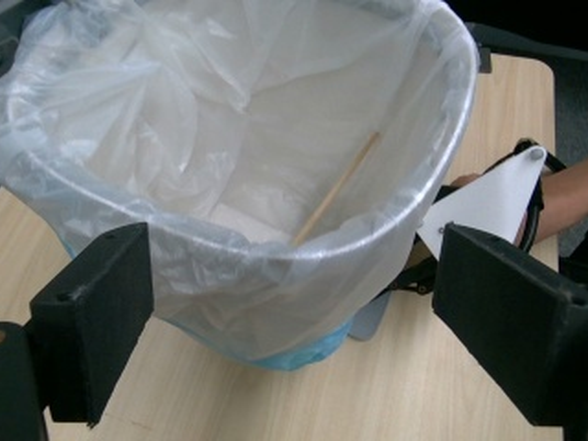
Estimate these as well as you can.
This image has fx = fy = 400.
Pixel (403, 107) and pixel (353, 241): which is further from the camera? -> pixel (403, 107)
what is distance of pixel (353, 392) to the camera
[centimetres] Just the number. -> 34.2
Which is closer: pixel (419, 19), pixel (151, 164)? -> pixel (419, 19)
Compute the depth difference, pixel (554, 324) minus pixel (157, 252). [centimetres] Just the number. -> -7.4
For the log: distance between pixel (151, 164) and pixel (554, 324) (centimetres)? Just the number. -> 25.1
